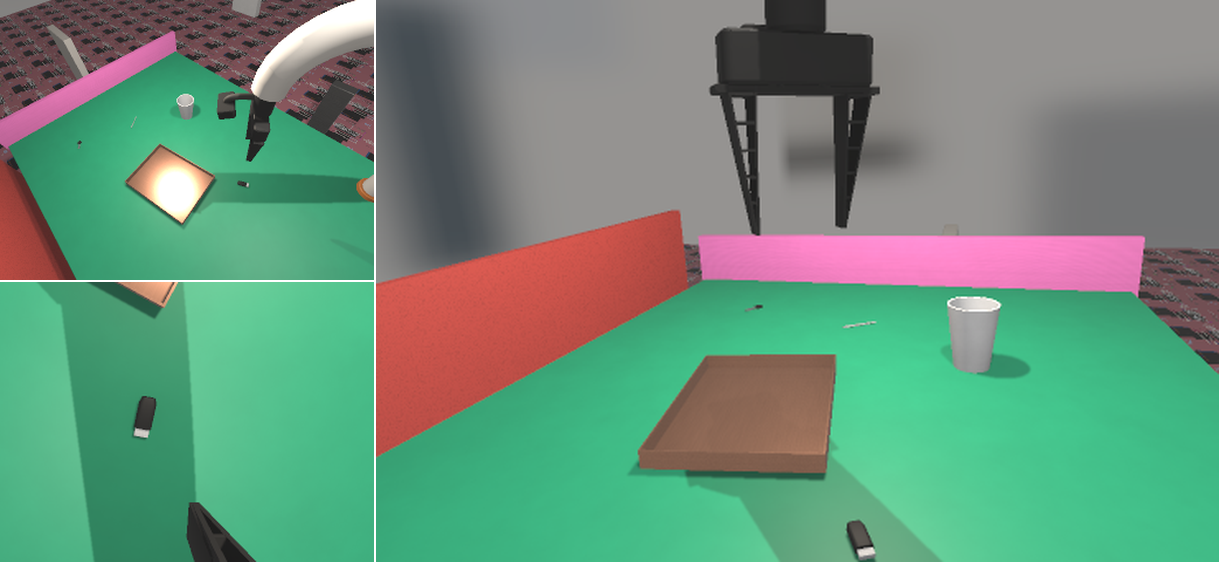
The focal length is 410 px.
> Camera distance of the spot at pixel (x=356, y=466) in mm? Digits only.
485
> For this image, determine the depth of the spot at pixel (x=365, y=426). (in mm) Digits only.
475
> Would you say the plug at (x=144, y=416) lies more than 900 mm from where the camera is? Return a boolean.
false
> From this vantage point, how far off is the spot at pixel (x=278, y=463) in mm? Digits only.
472
